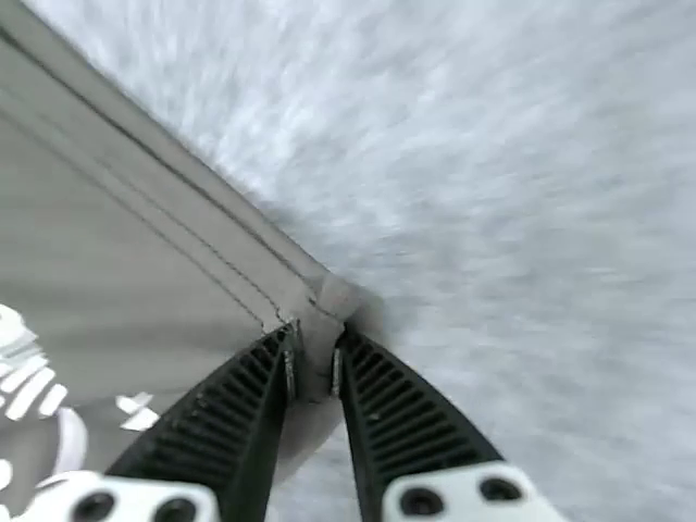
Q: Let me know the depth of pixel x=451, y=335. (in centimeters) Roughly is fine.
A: Pixel x=451, y=335 sits about 18 centimeters away.
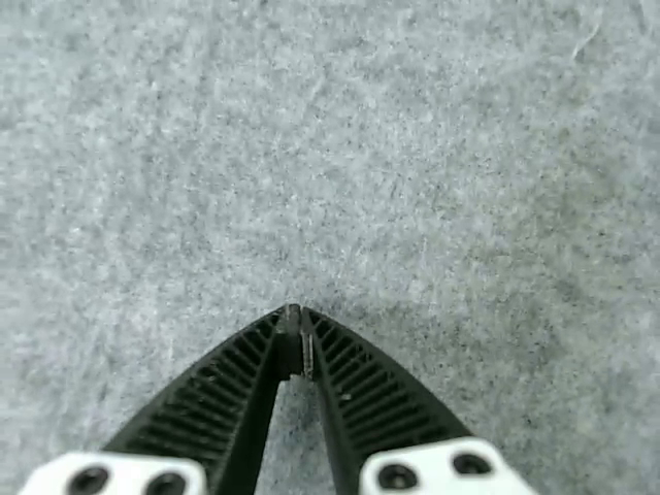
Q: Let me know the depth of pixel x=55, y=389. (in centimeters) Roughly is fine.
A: Pixel x=55, y=389 sits about 14 centimeters away.
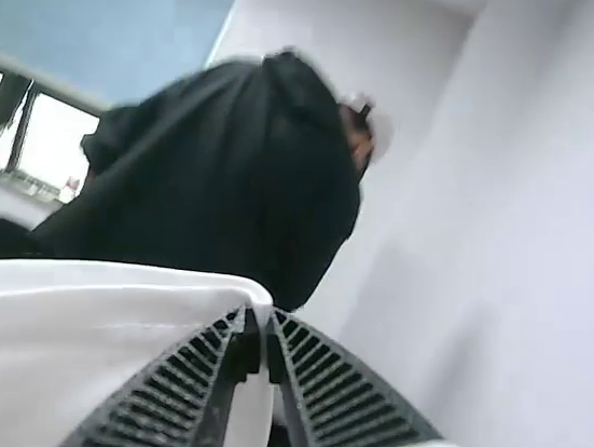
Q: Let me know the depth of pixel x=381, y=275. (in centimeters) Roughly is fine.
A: Pixel x=381, y=275 sits about 182 centimeters away.
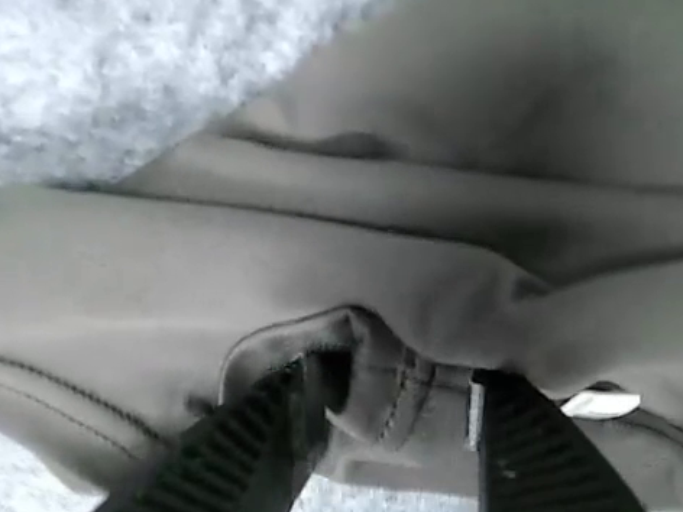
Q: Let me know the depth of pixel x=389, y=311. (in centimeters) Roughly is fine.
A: Pixel x=389, y=311 sits about 15 centimeters away.
